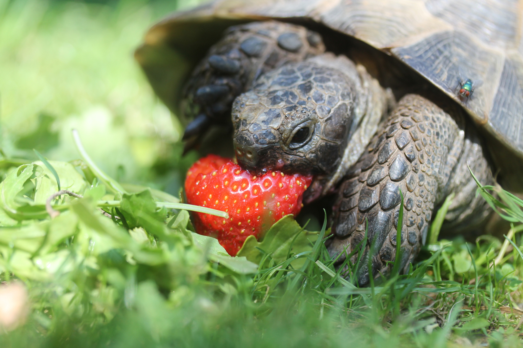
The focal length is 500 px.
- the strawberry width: 1.2 inches
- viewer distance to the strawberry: 5.1 inches
